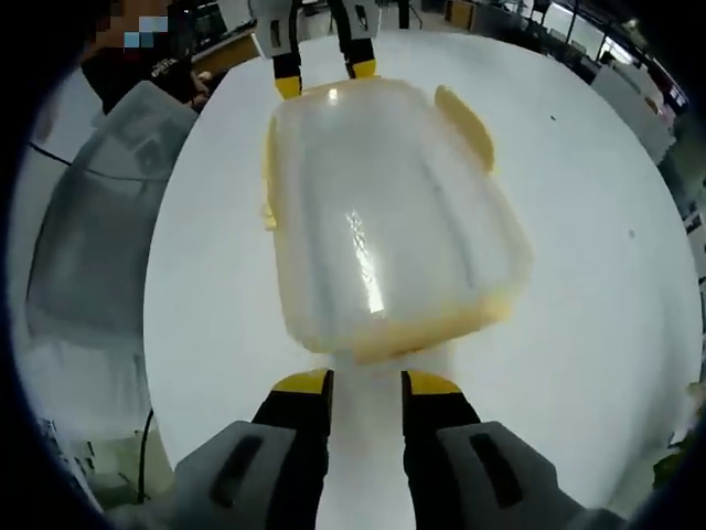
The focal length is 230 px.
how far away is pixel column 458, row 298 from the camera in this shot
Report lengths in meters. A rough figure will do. It's about 0.15 meters away.
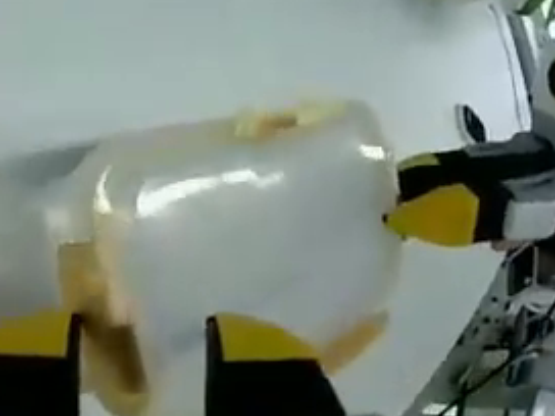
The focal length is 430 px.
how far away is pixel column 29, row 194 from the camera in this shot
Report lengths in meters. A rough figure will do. It's about 0.16 meters away.
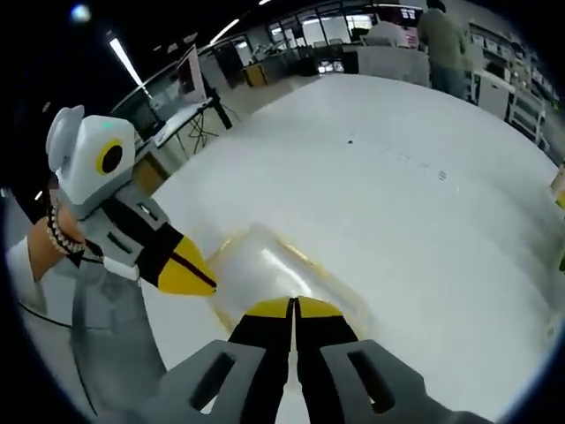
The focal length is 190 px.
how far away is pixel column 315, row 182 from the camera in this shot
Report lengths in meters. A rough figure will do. It's about 0.34 meters away.
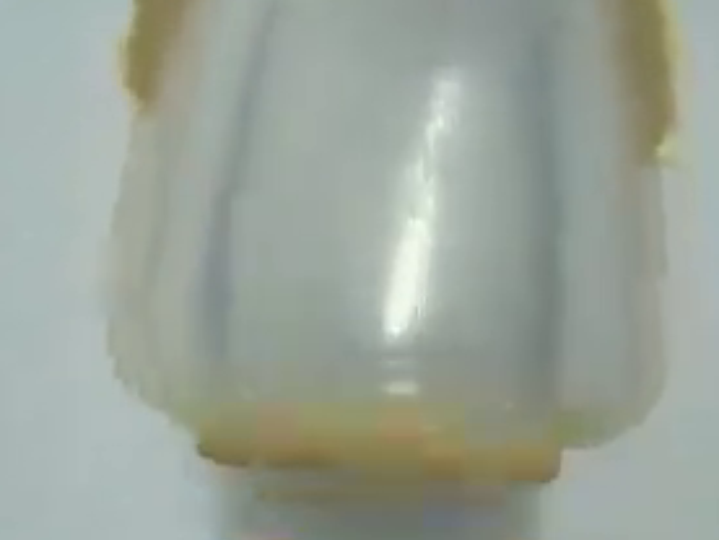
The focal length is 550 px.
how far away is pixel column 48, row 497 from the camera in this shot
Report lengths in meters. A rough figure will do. It's about 0.15 meters away.
